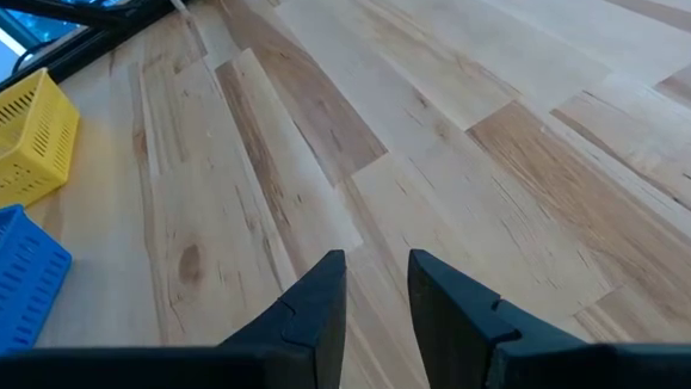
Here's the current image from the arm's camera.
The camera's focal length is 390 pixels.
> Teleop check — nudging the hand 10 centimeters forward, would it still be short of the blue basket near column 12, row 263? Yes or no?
yes
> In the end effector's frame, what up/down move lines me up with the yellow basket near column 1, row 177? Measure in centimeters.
4.3 centimeters down
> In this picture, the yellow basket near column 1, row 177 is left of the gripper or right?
left
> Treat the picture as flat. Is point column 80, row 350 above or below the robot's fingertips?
below
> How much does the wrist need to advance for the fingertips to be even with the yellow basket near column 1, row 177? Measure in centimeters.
22.4 centimeters
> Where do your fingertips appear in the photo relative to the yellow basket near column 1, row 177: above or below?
below
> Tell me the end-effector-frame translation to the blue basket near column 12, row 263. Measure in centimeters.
23.7 centimeters left, then 7.7 centimeters down, then 13.4 centimeters forward
